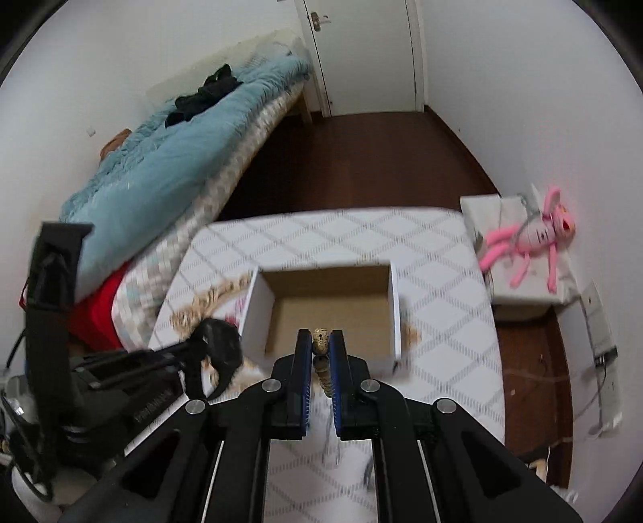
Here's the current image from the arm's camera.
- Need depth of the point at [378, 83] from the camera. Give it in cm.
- 159.5cm
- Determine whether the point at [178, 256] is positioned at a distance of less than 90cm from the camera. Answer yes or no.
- yes
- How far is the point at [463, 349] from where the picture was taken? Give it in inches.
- 10.7in
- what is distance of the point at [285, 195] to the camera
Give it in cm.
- 127.5cm
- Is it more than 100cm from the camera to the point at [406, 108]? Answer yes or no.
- yes
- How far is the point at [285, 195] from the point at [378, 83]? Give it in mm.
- 1404mm
